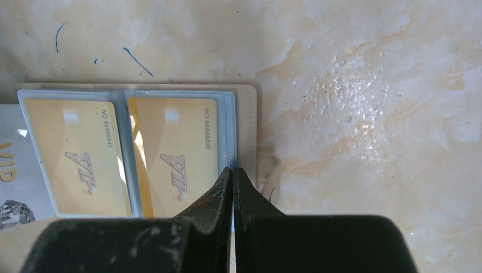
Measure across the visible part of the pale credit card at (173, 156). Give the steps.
True span ~ 5.3 cm
Opposite edges: (136, 157), (217, 155)
Apparent span = sqrt((217 - 136)**2 + (157 - 155)**2) = 81 px
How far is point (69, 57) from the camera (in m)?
0.15
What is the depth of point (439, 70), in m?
0.12
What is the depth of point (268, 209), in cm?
8.4
